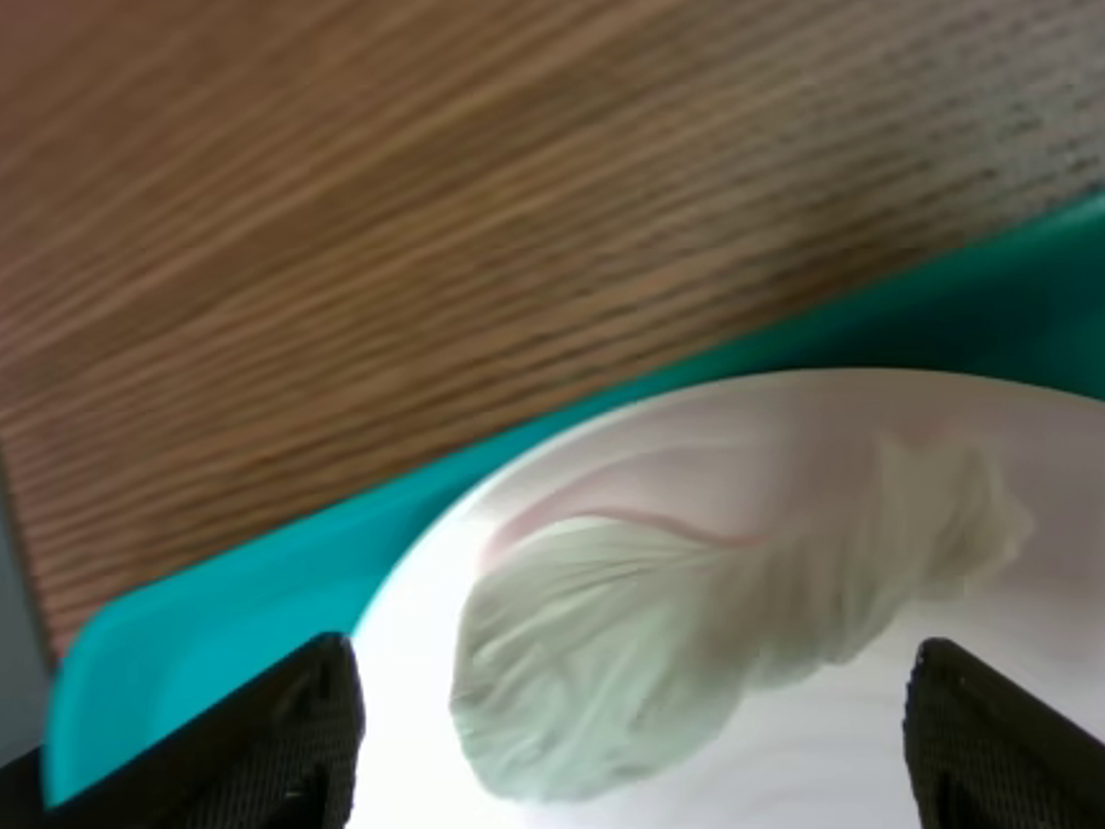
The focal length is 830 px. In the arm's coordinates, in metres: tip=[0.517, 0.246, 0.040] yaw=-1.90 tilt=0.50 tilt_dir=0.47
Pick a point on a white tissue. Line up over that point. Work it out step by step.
White tissue: pixel (633, 623)
Spot straight below the gripper: (691, 610)
Gap right in the image ≈ -0.009 m
Gap up in the image ≈ -0.003 m
Image right, in the arm's axes = (cos(yaw), sin(yaw)) = (cos(-1.90), sin(-1.90)) = (-0.323, -0.946)
Image up, in the arm's axes = (-sin(yaw), cos(yaw)) = (0.946, -0.323)
Move = gap right × image right + gap up × image up = -0.009 × (-0.323, -0.946) + (-0.003) × (0.946, -0.323) = (0.000, 0.009) m
Goal = tip + move = (0.517, 0.246) + (0.000, 0.009) = (0.517, 0.255) m
Length of the move = √(0.000² + 0.009²) = 0.009 m
Lined up before moving (within 0.02 m)? 0.009 < 0.02, so yes
